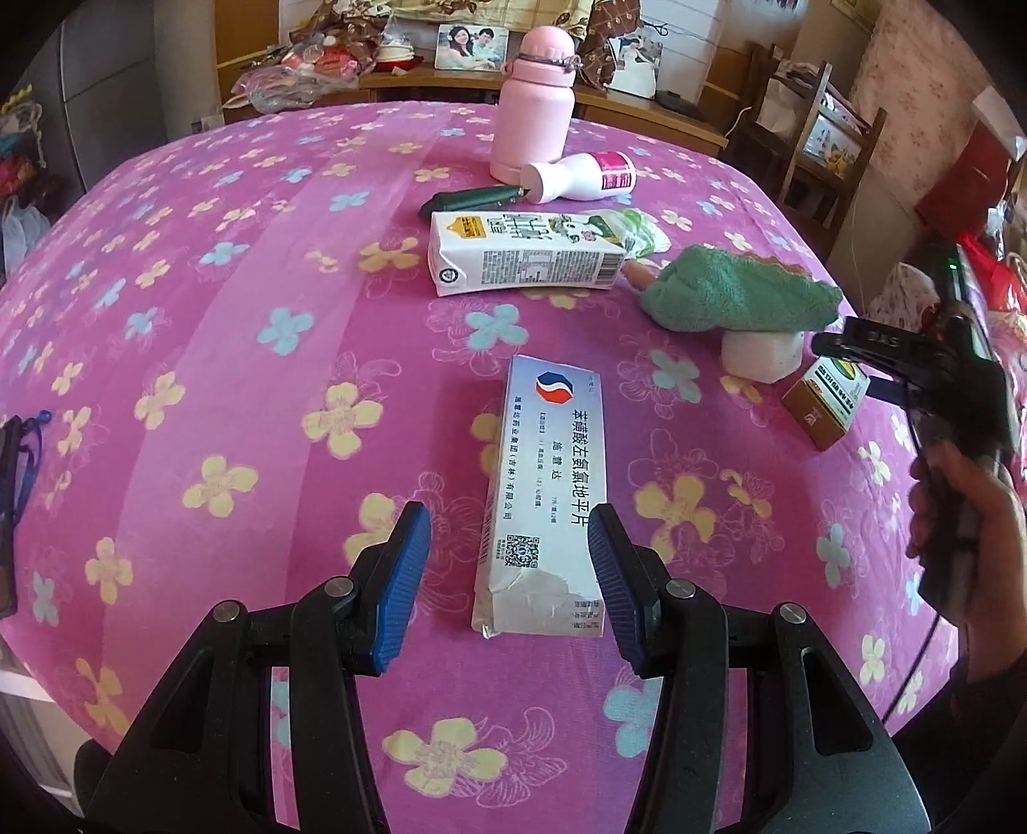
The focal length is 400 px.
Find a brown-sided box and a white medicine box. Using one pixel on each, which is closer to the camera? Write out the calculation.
Brown-sided box: at (828, 398), depth ≈ 20.1 cm
White medicine box: at (545, 495), depth ≈ 15.3 cm
Comparison: 15.3 < 20.1
Closer: white medicine box
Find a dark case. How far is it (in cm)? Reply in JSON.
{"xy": [470, 200], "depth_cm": 26.1}
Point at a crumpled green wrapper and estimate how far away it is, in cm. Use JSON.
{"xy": [633, 228], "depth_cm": 27.3}
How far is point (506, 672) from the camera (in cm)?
13.0
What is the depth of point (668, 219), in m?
0.348
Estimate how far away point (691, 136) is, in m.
1.020
